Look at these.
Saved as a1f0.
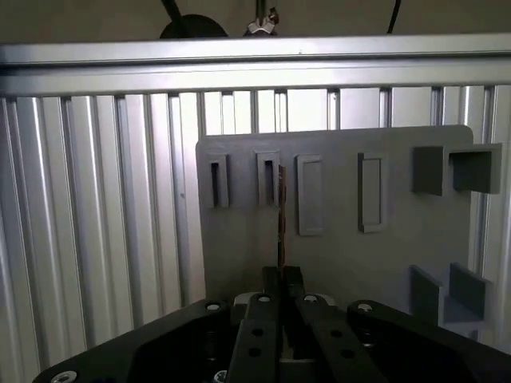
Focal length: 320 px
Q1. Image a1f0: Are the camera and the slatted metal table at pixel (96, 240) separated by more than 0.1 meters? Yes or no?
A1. yes

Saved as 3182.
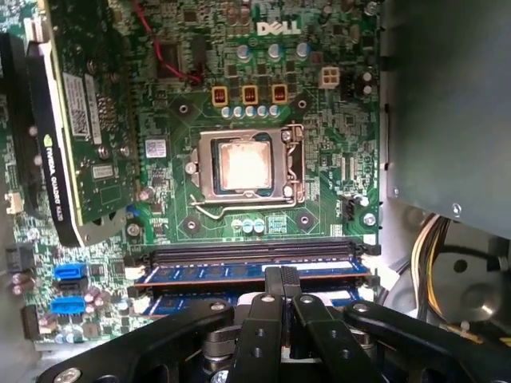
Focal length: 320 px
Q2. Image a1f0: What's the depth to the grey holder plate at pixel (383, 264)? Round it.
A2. around 0.24 meters

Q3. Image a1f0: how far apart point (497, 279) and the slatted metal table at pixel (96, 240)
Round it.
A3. around 0.32 meters

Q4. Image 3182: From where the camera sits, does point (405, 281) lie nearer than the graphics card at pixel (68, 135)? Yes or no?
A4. no

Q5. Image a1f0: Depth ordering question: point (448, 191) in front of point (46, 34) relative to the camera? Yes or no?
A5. yes

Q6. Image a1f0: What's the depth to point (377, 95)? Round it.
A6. around 0.23 meters

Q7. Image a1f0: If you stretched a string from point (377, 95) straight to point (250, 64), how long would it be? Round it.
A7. around 0.10 meters

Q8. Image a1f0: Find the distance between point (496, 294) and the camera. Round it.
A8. around 0.26 meters

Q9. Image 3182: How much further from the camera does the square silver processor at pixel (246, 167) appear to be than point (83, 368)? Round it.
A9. around 0.12 meters

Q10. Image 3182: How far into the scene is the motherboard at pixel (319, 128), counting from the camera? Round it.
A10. around 0.20 meters

